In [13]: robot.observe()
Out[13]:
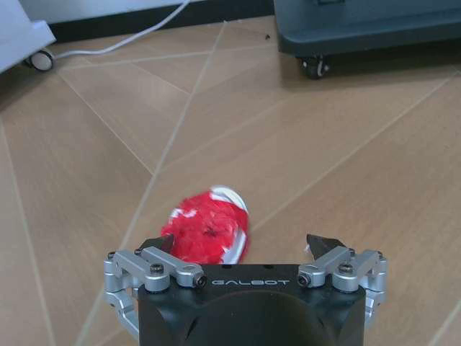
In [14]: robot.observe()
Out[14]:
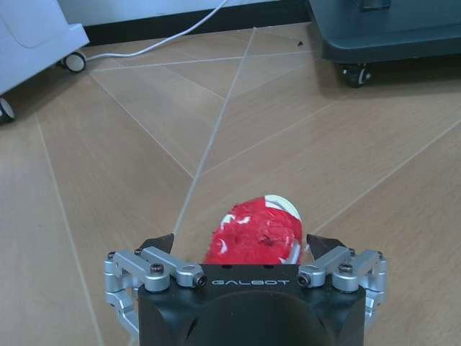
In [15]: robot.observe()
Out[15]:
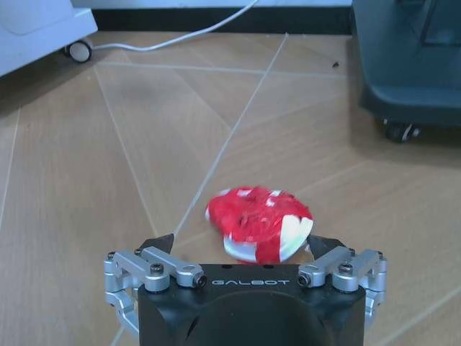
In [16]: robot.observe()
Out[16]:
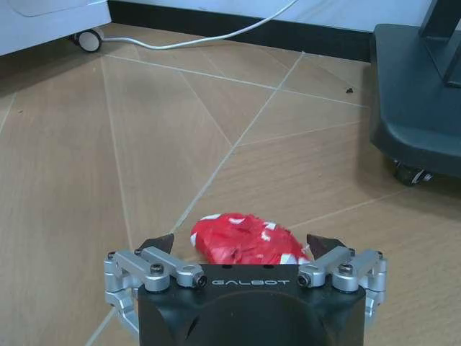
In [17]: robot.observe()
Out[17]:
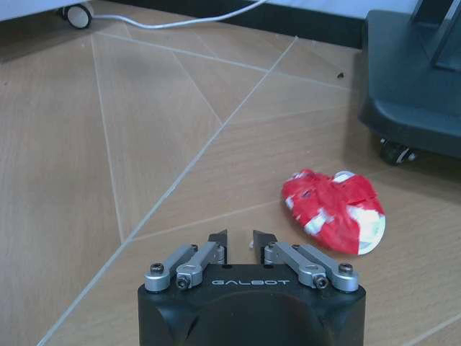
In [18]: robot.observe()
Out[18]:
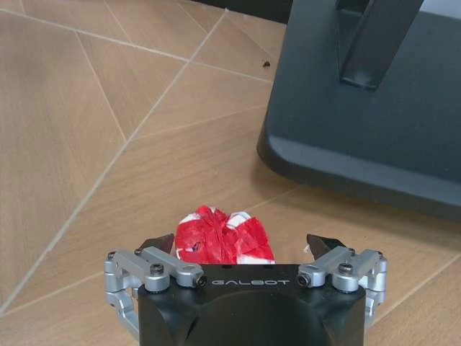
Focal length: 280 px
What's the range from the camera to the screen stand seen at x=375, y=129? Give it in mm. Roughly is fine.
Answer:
255 mm.
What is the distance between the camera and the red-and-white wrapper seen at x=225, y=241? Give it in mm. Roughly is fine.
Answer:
225 mm.
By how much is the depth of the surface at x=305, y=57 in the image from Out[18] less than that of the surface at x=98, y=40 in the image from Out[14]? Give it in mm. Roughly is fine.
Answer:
555 mm.
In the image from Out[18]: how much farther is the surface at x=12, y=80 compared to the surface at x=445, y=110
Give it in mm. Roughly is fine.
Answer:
81 mm.
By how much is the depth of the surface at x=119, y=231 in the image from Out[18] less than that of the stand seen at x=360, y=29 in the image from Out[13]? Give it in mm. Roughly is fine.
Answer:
95 mm.
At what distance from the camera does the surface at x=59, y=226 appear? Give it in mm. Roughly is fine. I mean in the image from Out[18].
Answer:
253 mm.
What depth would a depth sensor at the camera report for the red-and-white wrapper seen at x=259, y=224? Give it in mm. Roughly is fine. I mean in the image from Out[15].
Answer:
220 mm.
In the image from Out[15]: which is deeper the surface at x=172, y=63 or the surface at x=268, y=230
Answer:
The surface at x=172, y=63.
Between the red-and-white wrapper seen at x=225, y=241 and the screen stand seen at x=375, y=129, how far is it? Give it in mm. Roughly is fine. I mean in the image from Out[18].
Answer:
167 mm.
